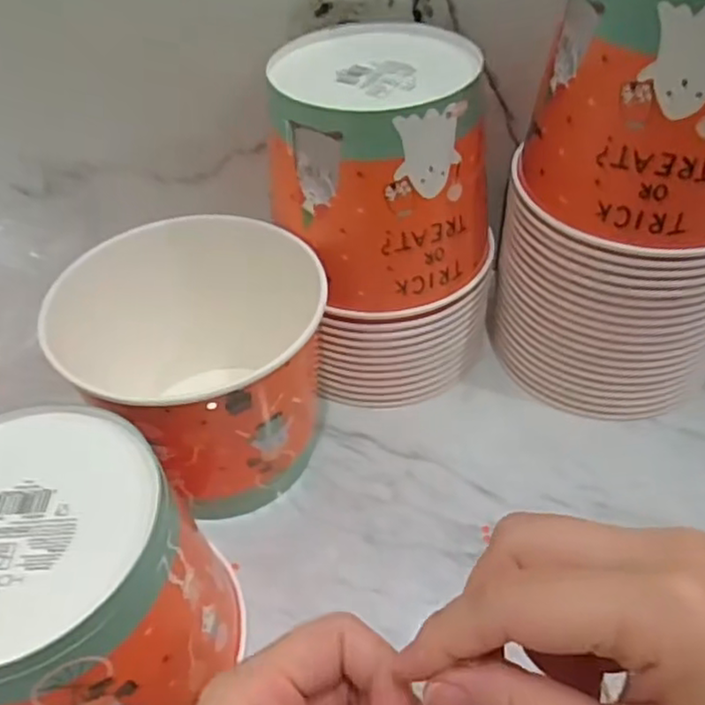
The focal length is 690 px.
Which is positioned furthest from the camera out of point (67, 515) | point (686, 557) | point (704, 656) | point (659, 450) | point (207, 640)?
point (659, 450)

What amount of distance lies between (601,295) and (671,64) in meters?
0.15

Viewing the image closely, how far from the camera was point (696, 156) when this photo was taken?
1.179 ft

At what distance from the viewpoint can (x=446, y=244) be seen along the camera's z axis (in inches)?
17.15

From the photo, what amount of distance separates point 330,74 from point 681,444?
343mm

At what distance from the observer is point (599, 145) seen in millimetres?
378

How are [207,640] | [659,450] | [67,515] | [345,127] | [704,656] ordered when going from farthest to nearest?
[659,450]
[345,127]
[207,640]
[67,515]
[704,656]

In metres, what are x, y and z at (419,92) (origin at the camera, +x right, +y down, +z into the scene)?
(0.039, -0.154, 0.407)

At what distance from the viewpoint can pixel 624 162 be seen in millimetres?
374

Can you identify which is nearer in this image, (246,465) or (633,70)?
(633,70)

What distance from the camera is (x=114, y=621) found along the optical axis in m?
0.28

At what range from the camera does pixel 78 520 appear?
0.31 meters

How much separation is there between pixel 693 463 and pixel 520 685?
0.32 meters

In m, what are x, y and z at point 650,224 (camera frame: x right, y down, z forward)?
(0.169, -0.072, 0.389)

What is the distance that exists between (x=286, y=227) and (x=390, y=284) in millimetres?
77

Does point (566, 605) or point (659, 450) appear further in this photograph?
point (659, 450)

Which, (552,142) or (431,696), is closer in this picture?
(431,696)

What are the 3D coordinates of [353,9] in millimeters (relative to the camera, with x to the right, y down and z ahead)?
(1, -235, 470)

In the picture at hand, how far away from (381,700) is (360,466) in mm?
252

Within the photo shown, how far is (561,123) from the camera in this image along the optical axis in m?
0.40

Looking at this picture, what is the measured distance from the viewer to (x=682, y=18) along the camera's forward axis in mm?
323

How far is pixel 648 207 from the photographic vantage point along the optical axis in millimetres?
383

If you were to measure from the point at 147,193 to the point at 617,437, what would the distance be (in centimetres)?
42.9
